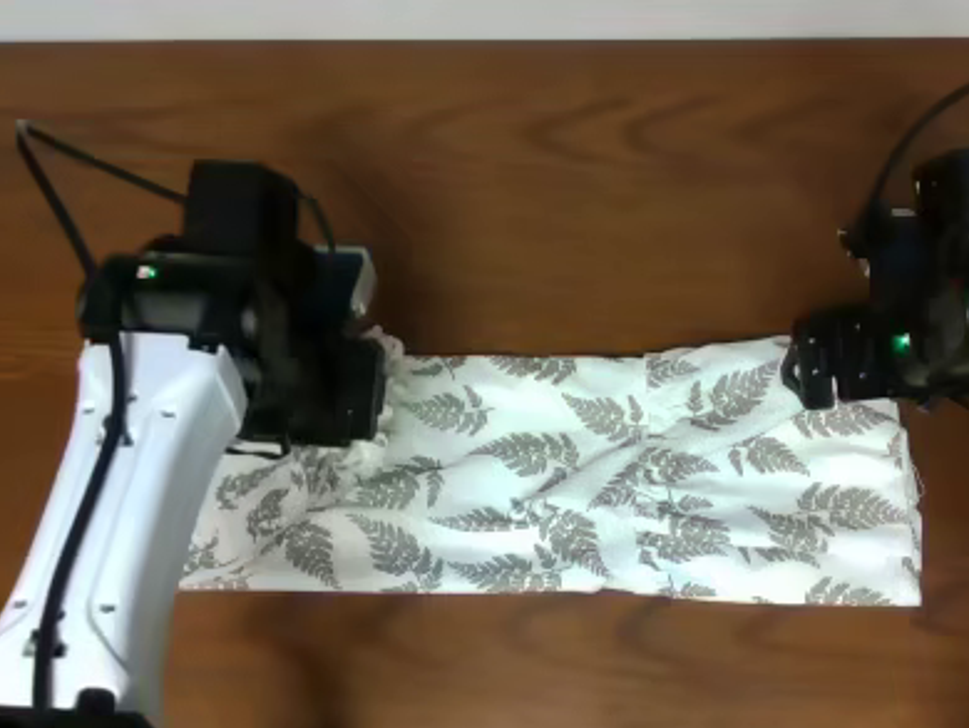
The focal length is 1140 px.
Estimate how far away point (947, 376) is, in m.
0.702
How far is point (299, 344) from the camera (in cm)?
65.3
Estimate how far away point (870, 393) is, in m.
0.744
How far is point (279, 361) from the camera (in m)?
0.585
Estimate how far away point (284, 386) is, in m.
0.639
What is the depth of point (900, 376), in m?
0.734
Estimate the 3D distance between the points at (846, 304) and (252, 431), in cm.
39.0
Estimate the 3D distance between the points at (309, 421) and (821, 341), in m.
0.338
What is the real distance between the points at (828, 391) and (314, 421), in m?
0.339
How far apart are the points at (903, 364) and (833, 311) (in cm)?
5.9
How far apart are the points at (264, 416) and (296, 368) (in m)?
0.039
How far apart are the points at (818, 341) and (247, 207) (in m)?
0.377
